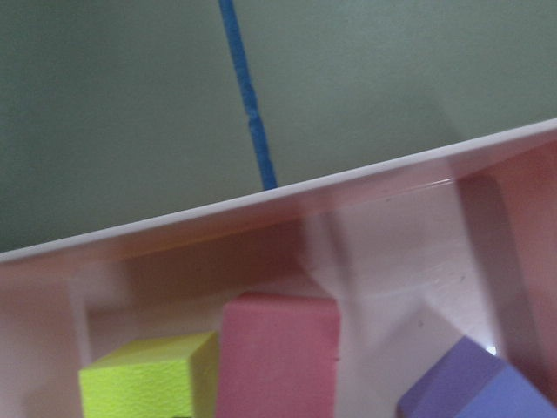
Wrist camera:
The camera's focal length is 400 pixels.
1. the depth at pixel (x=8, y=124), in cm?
30 cm
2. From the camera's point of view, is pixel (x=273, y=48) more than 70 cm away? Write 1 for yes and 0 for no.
0
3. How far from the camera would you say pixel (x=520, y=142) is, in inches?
7 in
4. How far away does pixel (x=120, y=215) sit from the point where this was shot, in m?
0.29 m
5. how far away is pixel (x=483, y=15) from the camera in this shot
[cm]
27 cm
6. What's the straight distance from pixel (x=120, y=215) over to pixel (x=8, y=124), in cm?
11 cm
